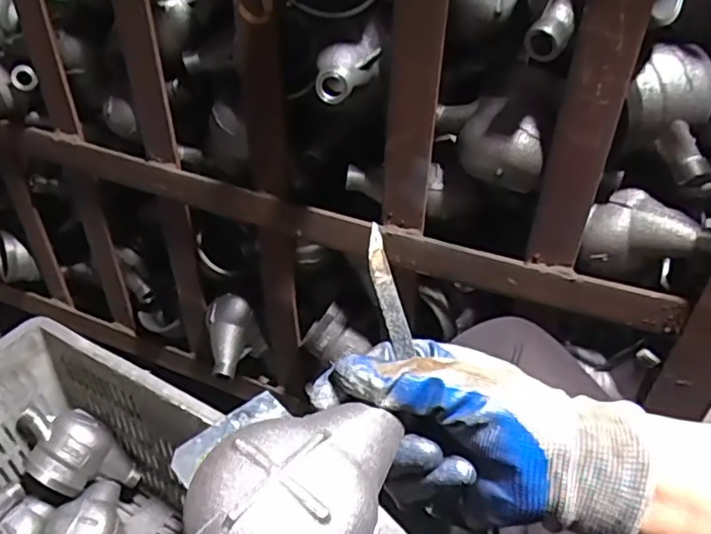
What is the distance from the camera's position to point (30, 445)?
76.1 cm

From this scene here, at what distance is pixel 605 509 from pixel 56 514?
66.7 cm

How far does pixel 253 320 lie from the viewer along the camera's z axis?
74.2 centimetres

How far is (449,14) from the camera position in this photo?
456 mm

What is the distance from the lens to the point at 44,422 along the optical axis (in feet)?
2.42

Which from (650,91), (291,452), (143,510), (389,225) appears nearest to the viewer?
(291,452)

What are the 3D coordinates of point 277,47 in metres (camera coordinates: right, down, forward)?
(-0.063, -0.178, 0.500)

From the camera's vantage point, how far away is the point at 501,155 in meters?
0.46

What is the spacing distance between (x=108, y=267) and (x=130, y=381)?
0.20 metres

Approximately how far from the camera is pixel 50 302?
915mm

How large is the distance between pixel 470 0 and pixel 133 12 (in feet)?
0.95

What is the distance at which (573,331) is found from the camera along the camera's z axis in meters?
0.60

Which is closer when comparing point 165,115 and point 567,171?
point 567,171

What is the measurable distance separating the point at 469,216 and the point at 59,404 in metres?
0.57

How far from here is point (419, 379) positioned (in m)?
0.29

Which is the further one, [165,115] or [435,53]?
[165,115]

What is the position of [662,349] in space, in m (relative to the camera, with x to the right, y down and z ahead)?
(0.257, 0.069, 0.516)

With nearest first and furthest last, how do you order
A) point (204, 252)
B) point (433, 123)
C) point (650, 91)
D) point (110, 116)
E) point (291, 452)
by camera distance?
point (291, 452) < point (650, 91) < point (433, 123) < point (110, 116) < point (204, 252)

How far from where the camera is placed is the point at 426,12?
0.46 meters

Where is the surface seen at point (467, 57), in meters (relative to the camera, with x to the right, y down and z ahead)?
(0.090, -0.167, 0.493)

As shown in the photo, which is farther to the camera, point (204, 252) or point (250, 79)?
point (204, 252)

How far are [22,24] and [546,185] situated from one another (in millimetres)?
518

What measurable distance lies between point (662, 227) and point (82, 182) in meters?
0.61
